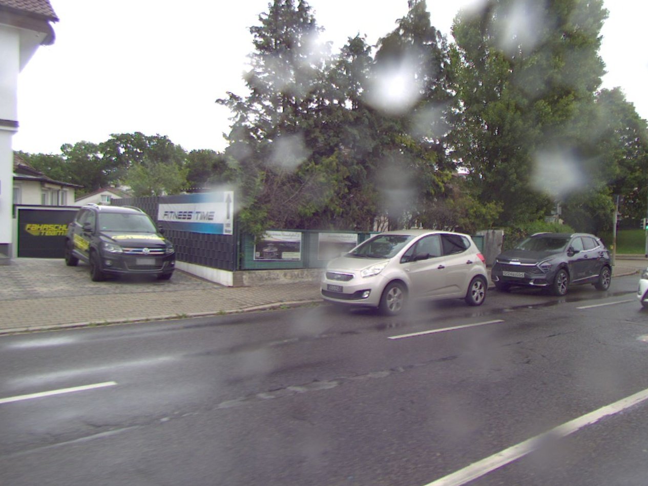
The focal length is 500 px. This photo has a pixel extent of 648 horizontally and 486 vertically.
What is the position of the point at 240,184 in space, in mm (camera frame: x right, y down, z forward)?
(-2234, -1501, 13434)

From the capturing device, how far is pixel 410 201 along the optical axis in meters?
15.8

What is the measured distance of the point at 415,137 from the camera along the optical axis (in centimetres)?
1661

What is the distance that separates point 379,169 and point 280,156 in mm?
3994

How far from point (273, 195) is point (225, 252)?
206 cm

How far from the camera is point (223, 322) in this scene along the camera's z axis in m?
12.0

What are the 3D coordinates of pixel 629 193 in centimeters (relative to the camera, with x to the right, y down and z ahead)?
(3742, -588, 6250)

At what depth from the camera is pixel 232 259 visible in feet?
39.8

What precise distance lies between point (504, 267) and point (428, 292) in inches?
177

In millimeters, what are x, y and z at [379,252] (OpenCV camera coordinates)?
(1049, 174, 9603)

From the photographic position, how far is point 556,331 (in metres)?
8.18

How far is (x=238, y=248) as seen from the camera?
39.8 ft

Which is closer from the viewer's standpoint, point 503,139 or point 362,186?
point 362,186

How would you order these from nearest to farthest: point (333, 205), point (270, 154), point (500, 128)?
point (333, 205) < point (270, 154) < point (500, 128)

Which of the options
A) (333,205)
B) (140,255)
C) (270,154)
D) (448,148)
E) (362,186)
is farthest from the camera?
(448,148)

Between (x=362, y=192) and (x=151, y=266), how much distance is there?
6.28 m

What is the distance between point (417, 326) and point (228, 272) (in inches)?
213

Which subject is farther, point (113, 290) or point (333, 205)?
point (333, 205)

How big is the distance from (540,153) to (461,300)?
11071 millimetres

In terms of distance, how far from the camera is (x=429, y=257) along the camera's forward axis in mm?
10263

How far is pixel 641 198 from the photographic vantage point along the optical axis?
63201mm

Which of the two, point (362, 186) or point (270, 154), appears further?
point (270, 154)

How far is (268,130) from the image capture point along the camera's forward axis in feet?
45.6
